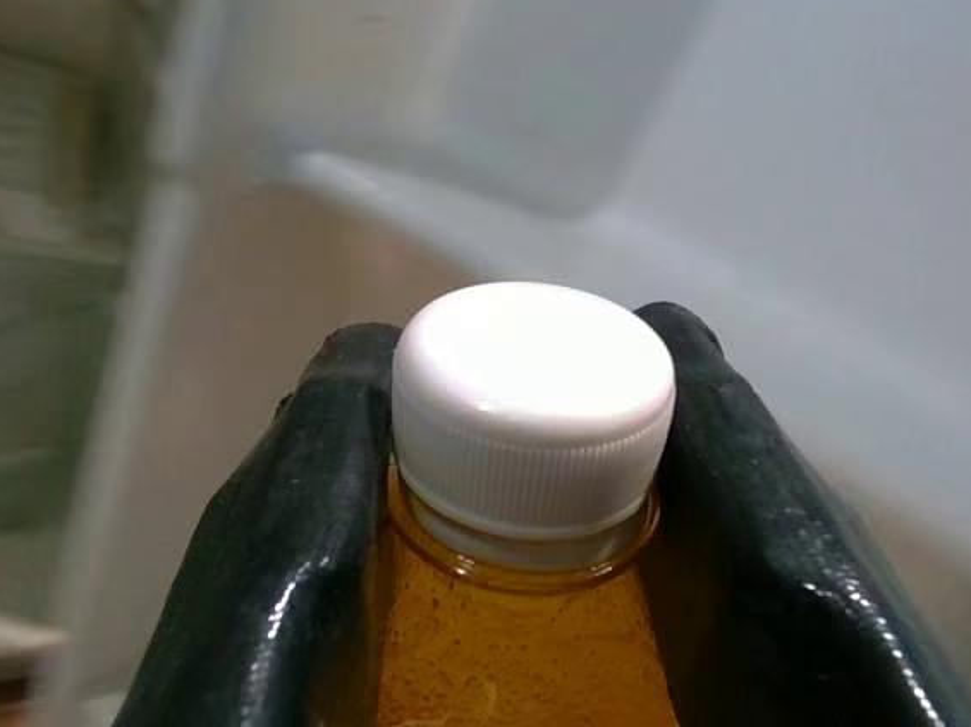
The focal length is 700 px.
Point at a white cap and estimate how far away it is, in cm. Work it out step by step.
Position in the image: (535, 387)
Edge pixels: (393, 401), (669, 421)
Apparent span = sqrt((669 - 393)^2 + (421 - 401)^2) = 277 px
True span ≈ 2.6 cm
Distance from the camera = focal length * true span / apparent span = 700 * 2.6 / 277 = 6.6 cm
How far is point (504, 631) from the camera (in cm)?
6.9
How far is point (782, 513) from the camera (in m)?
0.06
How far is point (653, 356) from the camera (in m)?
0.07
